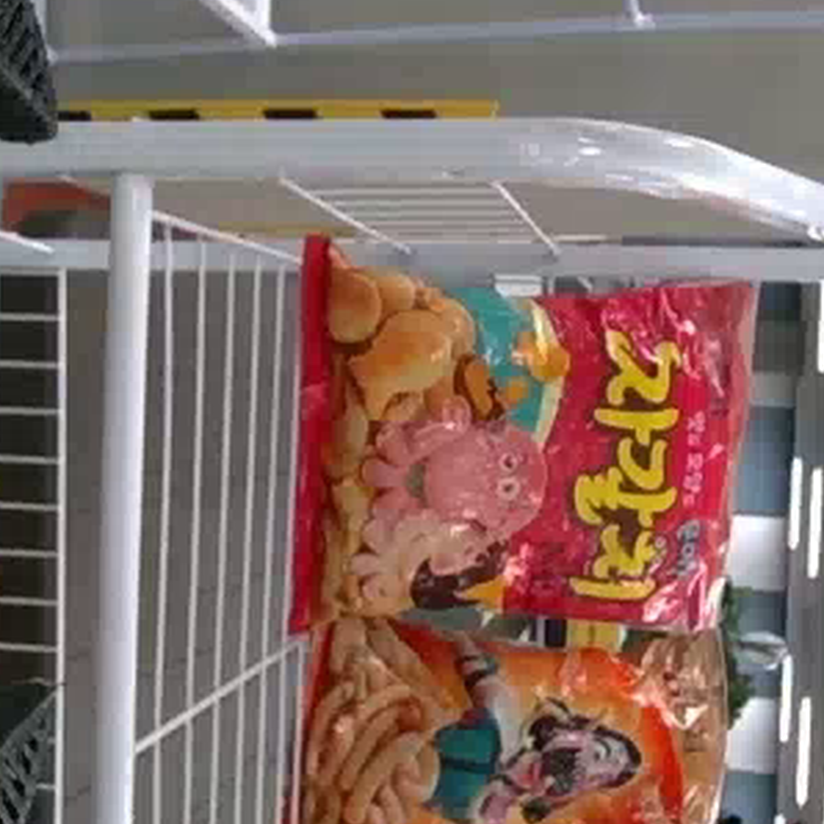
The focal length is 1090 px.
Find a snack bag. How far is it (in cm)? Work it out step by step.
Location: (523, 454)
Edges: (303, 435), (737, 451)
Size in the image = sqrt((737 - 303)^2 + (451 - 435)^2) = 434 px
True size: about 20.3 cm
Depth = focal length * true size / size in the image = 1090 * 20.3 / 434 = 51.0 cm
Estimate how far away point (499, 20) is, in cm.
158.2
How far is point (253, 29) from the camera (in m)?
1.47
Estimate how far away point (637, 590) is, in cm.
50.3
